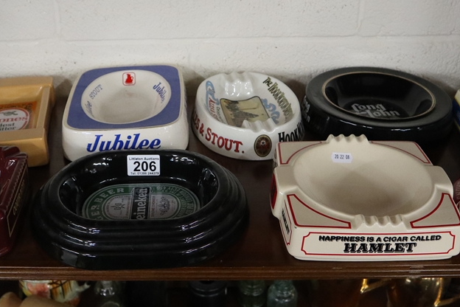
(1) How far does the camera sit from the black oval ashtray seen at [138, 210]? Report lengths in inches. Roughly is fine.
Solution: approx. 31 in
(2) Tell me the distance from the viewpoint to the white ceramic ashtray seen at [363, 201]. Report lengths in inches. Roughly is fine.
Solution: approx. 31 in
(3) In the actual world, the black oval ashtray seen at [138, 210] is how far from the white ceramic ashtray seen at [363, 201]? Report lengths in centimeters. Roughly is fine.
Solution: approx. 22 cm
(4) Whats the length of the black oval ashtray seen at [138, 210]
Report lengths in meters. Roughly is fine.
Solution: approx. 0.20 m
